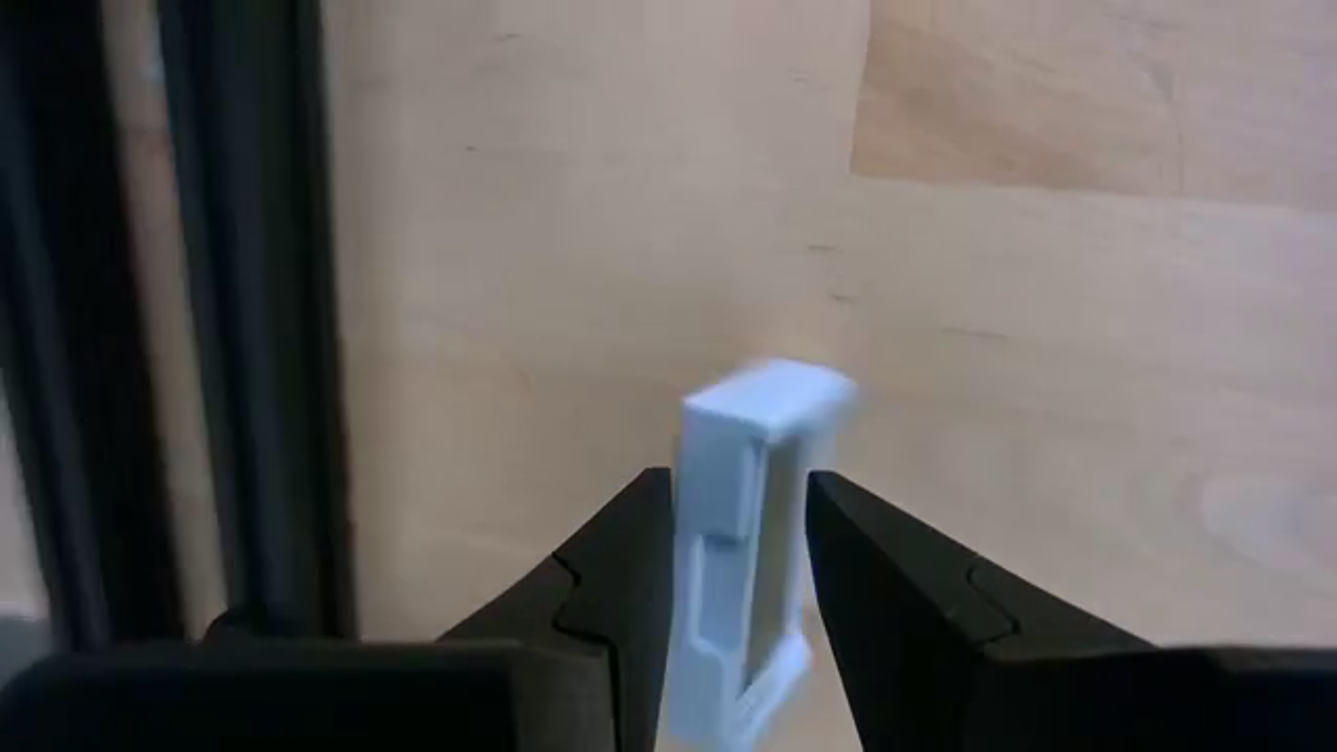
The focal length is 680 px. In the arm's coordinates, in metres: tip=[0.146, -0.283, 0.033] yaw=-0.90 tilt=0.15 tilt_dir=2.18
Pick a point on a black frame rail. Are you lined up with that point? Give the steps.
Black frame rail: at (253, 314)
Where the gripper would land: (736, 500)
Offset right in the image ≈ -0.097 m
Offset up in the image ≈ 0.022 m
Image right, in the arm's axes = (cos(yaw), sin(yaw)) = (cos(-0.90), sin(-0.90)) = (0.622, -0.783)
Image up, in the arm's axes = (-sin(yaw), cos(yaw)) = (0.783, 0.622)
Move = offset right × image right + offset up × image up = -0.097 × (0.622, -0.783) + 0.022 × (0.783, 0.622) = (-0.043, 0.090) m
Goal = tip + move = (0.146, -0.283) + (-0.043, 0.090) = (0.103, -0.193) m
Length of the move = √((-0.043)² + 0.090²) = 0.100 m
Lined up (within 0.02 m)? 0.100 ≥ 0.02, so no
